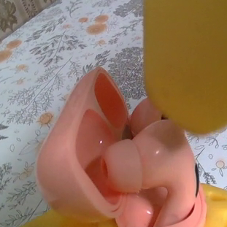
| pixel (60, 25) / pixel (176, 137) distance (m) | 0.58 |
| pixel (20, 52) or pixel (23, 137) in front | pixel (23, 137) |
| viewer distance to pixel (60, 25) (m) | 0.59 |
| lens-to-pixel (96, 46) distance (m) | 0.51 |
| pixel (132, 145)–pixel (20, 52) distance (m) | 0.53 |
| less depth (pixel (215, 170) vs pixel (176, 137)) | pixel (176, 137) |
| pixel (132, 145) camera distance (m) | 0.06 |
